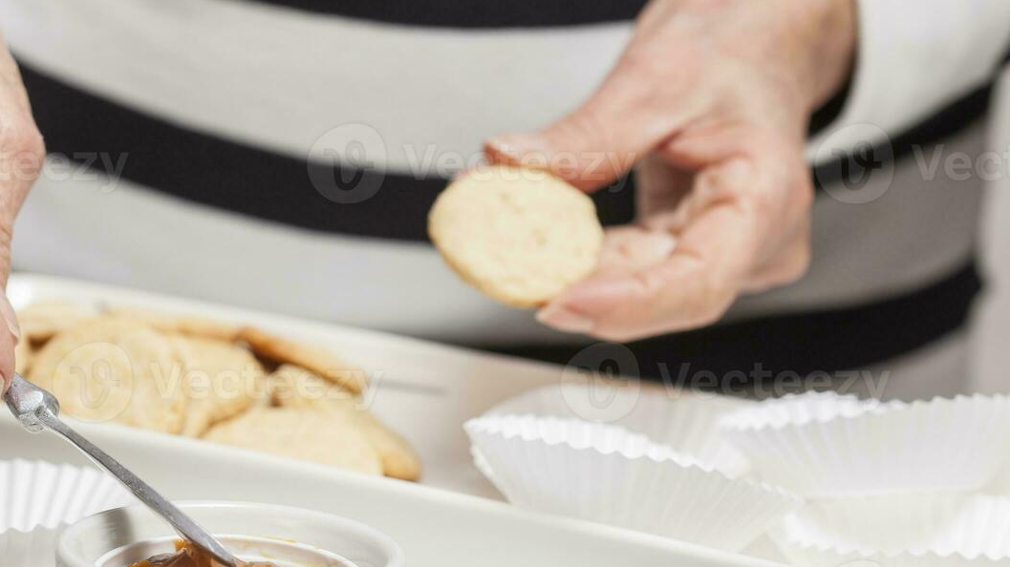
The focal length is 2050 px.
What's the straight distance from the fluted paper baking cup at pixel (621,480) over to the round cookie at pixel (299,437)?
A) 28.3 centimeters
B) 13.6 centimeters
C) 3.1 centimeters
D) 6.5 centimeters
B
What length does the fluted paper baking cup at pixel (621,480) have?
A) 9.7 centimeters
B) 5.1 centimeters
A
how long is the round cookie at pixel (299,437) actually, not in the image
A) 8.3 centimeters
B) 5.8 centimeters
B
